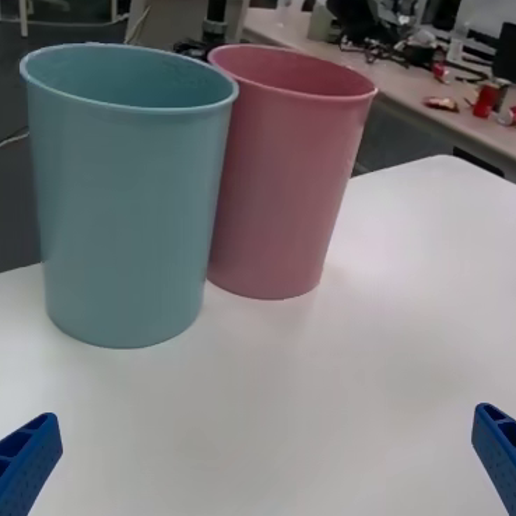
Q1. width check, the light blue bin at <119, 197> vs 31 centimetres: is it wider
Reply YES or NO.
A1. NO

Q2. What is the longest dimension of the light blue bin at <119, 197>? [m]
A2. Around 0.267 metres

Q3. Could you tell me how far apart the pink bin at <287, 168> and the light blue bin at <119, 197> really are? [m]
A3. Around 0.161 metres

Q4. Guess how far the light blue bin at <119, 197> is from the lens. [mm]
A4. Around 399 millimetres

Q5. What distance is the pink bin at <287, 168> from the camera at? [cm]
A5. Around 49.3 centimetres

